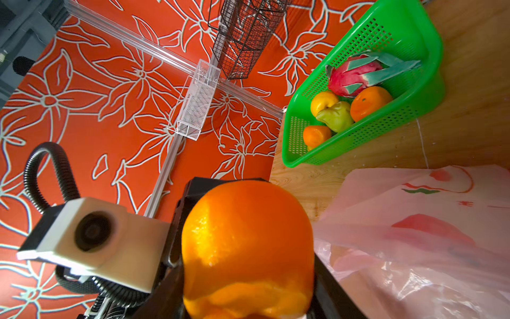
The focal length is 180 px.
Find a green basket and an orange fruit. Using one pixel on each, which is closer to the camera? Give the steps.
Green basket: at (395, 29), depth ~ 38.6 cm
Orange fruit: at (248, 237), depth ~ 6.9 cm
Comparison: 6.9 < 38.6
Answer: orange fruit
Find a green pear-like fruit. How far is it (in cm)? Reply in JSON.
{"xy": [335, 115], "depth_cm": 43.4}
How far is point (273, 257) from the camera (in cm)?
6.8
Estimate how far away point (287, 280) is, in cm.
6.8
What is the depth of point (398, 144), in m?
0.338
